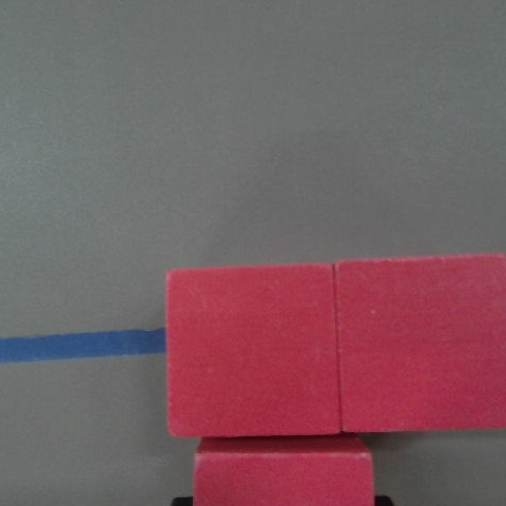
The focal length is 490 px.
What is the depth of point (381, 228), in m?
0.194
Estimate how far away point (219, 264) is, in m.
0.195
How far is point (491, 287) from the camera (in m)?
0.144
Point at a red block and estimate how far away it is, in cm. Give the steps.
Position in the image: (323, 469)
Edges: (195, 470), (371, 470)
Apparent span = 371 - 195 = 176 px
Physical span ≈ 5.0 cm
Depth = focal length * physical span / apparent span = 490 * 5.0 / 176 = 13.9 cm
